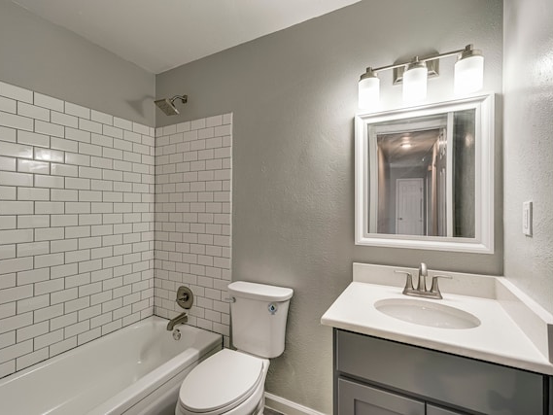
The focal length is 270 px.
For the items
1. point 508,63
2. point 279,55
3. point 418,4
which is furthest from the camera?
point 279,55

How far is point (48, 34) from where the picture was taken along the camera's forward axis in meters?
1.61

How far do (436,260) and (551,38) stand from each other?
3.06 feet

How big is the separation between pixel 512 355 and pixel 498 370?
7 cm

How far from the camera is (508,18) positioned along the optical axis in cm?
119

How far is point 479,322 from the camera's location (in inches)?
40.7

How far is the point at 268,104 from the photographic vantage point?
1796 millimetres

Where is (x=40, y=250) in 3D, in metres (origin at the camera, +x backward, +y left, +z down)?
(-1.57, 1.41, 0.26)

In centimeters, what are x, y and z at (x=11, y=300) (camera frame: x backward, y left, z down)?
(-145, 147, 52)

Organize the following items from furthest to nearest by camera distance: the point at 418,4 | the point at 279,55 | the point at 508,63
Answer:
the point at 279,55
the point at 418,4
the point at 508,63

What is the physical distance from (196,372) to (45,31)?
2.18m

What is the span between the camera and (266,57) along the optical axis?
1809mm

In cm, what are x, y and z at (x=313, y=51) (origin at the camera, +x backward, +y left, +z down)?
(-166, -22, -95)

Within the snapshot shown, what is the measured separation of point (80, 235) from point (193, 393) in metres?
1.26

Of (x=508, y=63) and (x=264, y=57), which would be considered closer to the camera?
(x=508, y=63)

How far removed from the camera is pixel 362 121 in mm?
1507

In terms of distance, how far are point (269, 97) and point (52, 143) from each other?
139cm

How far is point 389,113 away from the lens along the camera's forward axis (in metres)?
1.44

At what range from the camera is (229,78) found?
1.95 meters

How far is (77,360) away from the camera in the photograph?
1706 mm

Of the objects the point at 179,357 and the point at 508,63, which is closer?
the point at 508,63

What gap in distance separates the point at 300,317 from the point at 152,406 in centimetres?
92

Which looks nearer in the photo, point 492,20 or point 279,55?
point 492,20
